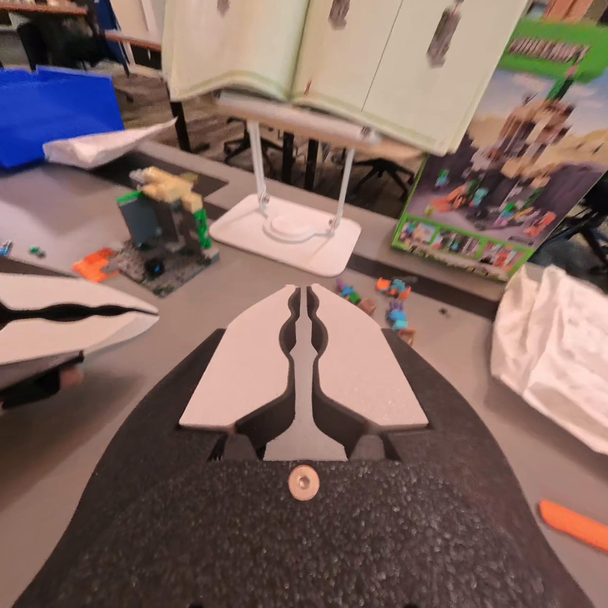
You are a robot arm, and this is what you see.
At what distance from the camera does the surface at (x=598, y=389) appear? approximately 9.8in
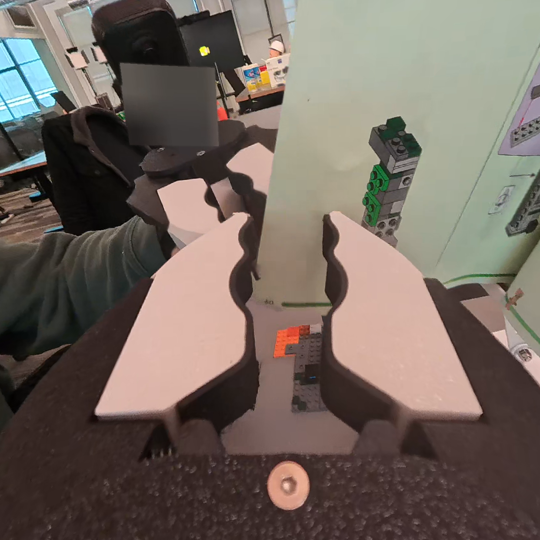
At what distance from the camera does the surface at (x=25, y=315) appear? approximately 16.9in
